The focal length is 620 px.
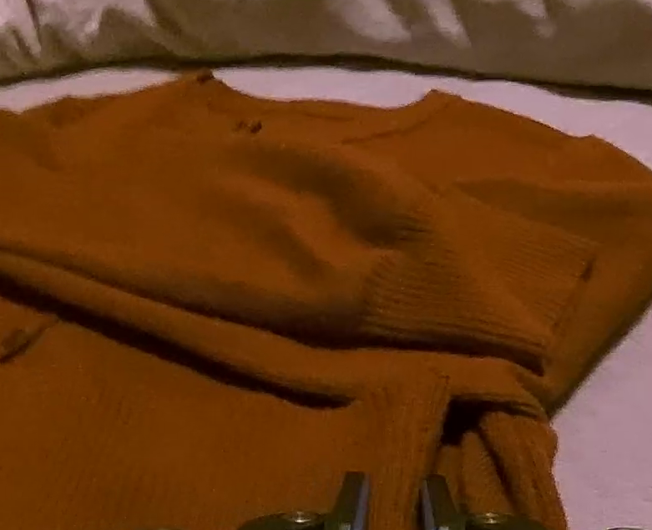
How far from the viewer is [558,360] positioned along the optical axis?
192mm

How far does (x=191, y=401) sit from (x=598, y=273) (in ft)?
0.52

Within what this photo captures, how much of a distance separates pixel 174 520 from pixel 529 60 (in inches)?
14.83

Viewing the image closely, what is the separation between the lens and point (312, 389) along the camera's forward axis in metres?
0.20

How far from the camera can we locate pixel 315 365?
0.668 ft

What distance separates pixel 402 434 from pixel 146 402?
3.48 inches

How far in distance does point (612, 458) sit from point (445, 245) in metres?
0.10

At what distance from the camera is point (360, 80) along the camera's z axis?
439mm

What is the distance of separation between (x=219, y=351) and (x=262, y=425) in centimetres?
3.3

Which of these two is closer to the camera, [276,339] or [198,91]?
[276,339]

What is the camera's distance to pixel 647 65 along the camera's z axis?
37.2 centimetres

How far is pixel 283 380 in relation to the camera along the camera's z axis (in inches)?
7.86

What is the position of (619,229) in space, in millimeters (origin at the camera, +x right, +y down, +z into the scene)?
(118, -17, 235)

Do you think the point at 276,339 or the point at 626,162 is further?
the point at 626,162

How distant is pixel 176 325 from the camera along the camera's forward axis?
21.8 cm

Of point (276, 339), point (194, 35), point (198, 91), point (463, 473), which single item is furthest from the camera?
point (194, 35)

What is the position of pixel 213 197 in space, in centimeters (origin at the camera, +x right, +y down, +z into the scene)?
(-5.2, -3.1, 28.3)

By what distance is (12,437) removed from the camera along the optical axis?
191mm

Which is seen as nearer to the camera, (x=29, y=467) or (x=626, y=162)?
(x=29, y=467)

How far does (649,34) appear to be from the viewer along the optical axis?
359 mm

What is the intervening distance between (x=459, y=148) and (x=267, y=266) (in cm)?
14.0

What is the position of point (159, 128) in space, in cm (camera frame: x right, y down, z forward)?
(-10.8, -8.9, 38.6)

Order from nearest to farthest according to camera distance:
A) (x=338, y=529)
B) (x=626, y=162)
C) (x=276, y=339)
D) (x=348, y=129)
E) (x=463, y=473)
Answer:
1. (x=338, y=529)
2. (x=463, y=473)
3. (x=276, y=339)
4. (x=626, y=162)
5. (x=348, y=129)
